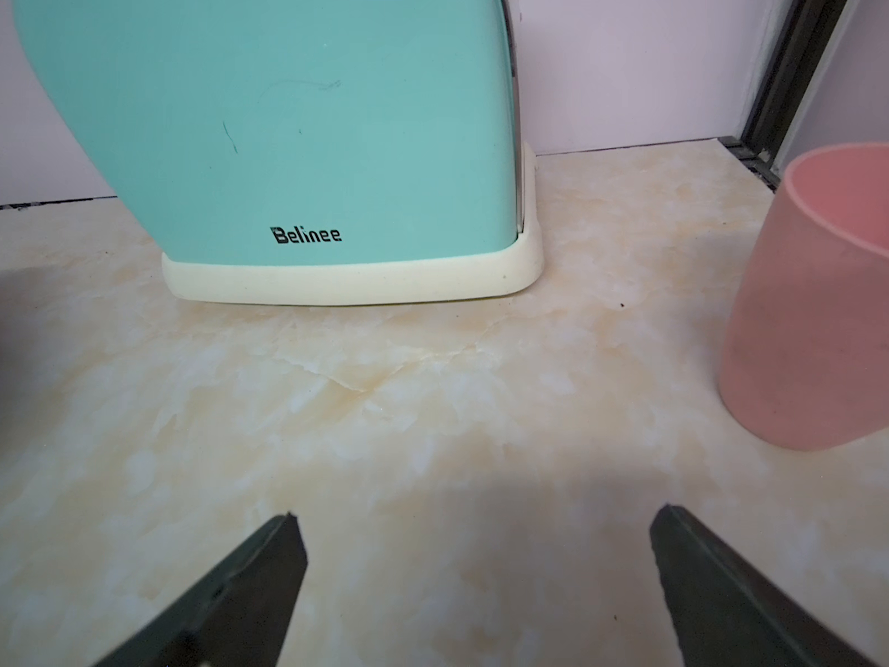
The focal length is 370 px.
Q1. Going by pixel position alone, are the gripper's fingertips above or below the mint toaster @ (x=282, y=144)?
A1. below

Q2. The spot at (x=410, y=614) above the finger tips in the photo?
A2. no

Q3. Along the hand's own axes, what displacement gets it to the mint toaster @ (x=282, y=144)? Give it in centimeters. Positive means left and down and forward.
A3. [+10.5, -7.8, +15.1]

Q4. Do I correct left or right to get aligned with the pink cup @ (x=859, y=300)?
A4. right

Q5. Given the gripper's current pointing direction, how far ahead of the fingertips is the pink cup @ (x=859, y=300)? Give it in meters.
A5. 0.044

